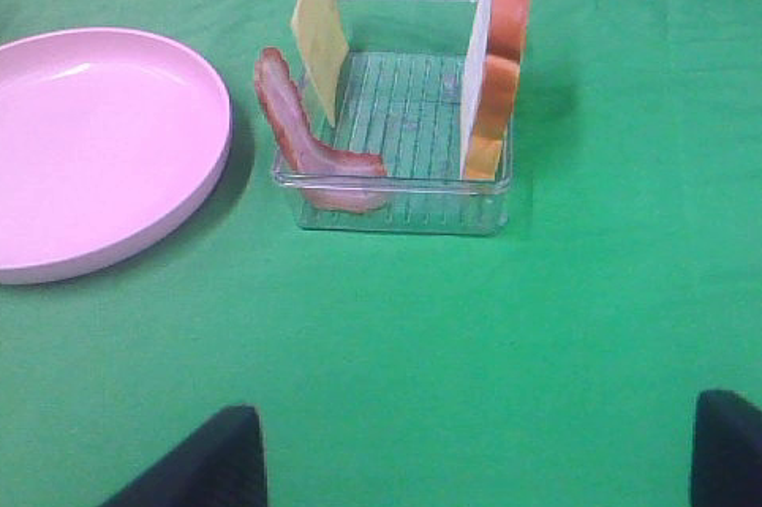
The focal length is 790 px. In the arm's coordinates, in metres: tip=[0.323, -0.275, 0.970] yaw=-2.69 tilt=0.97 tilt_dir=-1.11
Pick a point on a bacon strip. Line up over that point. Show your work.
Bacon strip: at (309, 157)
Spot straight below the gripper: below the image
Gap right in the image ≈ -0.086 m
Gap up in the image ≈ 0.257 m
Image right, in the arm's axes = (cos(yaw), sin(yaw)) = (cos(-2.69), sin(-2.69)) = (-0.900, -0.436)
Image up, in the arm's axes = (-sin(yaw), cos(yaw)) = (0.436, -0.900)
Move = gap right × image right + gap up × image up = -0.086 × (-0.900, -0.436) + 0.257 × (0.436, -0.900) = (0.189, -0.194) m
Target = tip + move = (0.323, -0.275) + (0.189, -0.194) = (0.512, -0.469) m
Distance to move = √(0.189² + (-0.194)²) = 0.271 m
Already lined up (within 0.02 m)? 0.271 ≥ 0.02, so no
